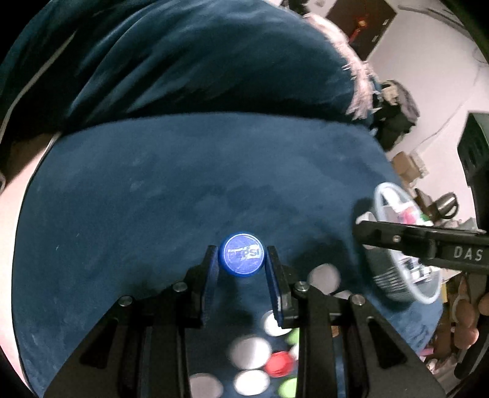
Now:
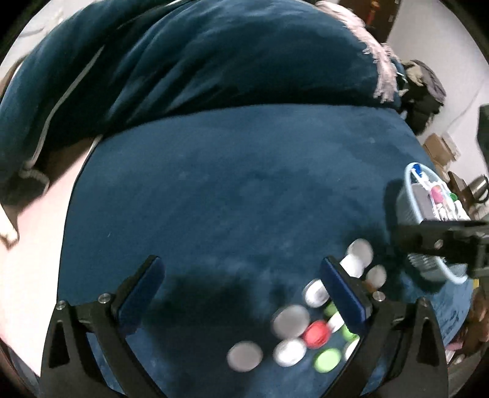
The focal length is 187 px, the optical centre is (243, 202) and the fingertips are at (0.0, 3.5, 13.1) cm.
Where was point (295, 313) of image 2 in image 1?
[255, 342]
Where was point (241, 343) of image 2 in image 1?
[197, 375]
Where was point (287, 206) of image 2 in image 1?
[246, 226]
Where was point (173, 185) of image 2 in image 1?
[124, 195]
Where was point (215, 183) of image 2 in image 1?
[169, 196]
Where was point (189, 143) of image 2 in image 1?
[147, 149]
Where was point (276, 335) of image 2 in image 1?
[235, 366]
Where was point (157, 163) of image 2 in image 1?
[109, 169]
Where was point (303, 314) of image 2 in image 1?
[263, 344]
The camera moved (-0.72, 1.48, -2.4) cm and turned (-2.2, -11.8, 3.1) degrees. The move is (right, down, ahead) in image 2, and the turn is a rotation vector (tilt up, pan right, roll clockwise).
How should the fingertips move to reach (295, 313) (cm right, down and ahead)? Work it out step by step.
In image 1: (255, 342)
Lens distortion: too large to triangulate
Depth ≈ 17.2 cm
Right of the camera ≈ 5.8 cm
Down from the camera ≈ 12.1 cm
Offset = (right, down, depth) - fingertips = (5.8, 12.1, 17.2) - (0.0, 3.5, 13.1) = (5.8, 8.6, 4.1) cm
Would closing now pinch that exact spot? no
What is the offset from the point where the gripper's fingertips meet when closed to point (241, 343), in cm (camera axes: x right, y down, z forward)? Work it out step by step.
In image 1: (197, 375)
Lens distortion: too large to triangulate
Depth ≈ 15.9 cm
Right of the camera ≈ -0.2 cm
Down from the camera ≈ 15.1 cm
Offset = (right, down, depth) - fingertips = (-0.2, 15.1, 15.9) - (0.0, 3.5, 13.1) = (-0.2, 11.6, 2.8) cm
Would closing now pinch that exact spot? no
